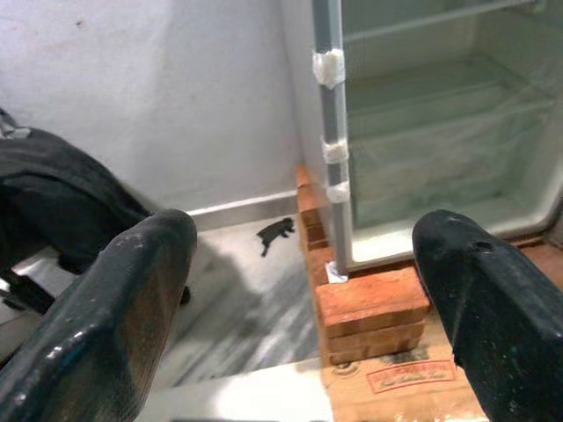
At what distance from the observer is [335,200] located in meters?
0.574

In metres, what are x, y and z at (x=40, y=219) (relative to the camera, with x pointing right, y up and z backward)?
(-0.355, -0.014, -0.522)

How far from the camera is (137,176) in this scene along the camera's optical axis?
1001 mm

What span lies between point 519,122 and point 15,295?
42.74 inches

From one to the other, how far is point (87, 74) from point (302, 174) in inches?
22.16

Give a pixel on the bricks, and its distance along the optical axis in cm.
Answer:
(370,302), 68.9 cm

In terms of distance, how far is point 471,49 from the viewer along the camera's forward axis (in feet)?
2.575

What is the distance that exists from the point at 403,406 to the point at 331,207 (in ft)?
1.470

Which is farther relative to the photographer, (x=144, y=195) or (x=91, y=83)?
(x=144, y=195)

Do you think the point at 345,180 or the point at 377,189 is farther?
the point at 377,189

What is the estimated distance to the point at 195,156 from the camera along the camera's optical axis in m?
0.981

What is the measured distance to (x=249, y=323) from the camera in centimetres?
90.7

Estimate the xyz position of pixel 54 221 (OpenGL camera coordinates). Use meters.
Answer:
(-0.342, -0.016, -0.531)

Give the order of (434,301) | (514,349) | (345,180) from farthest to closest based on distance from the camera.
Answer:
(345,180) > (434,301) > (514,349)

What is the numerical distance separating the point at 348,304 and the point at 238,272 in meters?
0.412

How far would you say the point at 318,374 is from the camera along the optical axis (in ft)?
2.610

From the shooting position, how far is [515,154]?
2.236 feet

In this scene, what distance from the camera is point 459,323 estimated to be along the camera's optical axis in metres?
0.078
